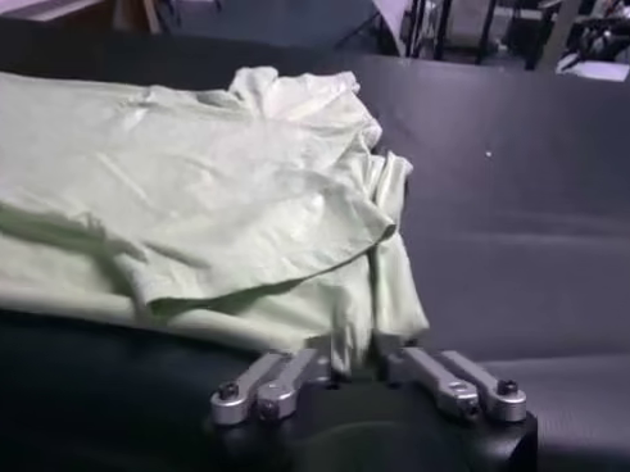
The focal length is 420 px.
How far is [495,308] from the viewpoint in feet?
0.88

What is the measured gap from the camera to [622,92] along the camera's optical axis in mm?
557

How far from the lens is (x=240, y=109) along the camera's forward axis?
0.46 metres

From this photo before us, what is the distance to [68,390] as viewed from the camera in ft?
0.73

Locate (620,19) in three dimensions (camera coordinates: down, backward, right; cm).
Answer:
(-65.8, -124.5, 93.0)

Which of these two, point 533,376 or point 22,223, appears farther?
point 22,223

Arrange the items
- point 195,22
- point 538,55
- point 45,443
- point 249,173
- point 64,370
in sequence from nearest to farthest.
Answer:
1. point 45,443
2. point 64,370
3. point 249,173
4. point 538,55
5. point 195,22

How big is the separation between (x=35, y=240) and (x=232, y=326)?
16.0 cm

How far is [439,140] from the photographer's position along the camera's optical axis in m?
0.44

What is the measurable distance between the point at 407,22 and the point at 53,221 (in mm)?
3229

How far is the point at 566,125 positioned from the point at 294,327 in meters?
0.42

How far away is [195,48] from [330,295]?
1.720 ft

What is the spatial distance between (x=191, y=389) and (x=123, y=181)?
0.20m

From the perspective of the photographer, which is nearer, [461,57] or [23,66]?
[23,66]

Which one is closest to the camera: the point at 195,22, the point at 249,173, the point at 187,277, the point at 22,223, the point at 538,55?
the point at 187,277

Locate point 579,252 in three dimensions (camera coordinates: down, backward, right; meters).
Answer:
(0.012, -0.312, 0.202)

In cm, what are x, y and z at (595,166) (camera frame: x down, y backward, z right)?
(-7.0, -40.9, 28.1)

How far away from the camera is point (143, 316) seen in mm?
263

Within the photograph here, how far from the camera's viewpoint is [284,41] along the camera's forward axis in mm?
3343

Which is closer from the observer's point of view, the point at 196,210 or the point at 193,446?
the point at 193,446

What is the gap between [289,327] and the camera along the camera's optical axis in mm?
255

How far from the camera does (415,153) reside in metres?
0.42

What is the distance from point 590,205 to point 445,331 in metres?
0.21
